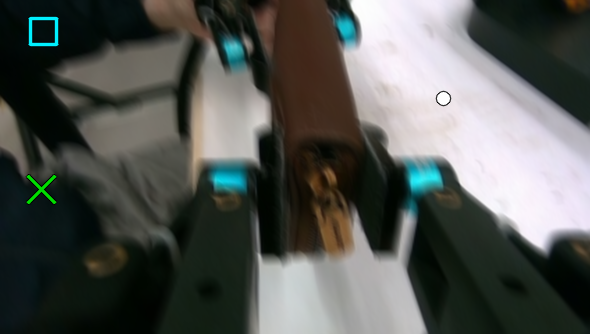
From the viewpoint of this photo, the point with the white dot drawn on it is 255mm away.
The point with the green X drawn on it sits 276mm from the camera.
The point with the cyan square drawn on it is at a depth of 291mm.
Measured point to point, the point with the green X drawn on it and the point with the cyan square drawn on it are 154mm apart.
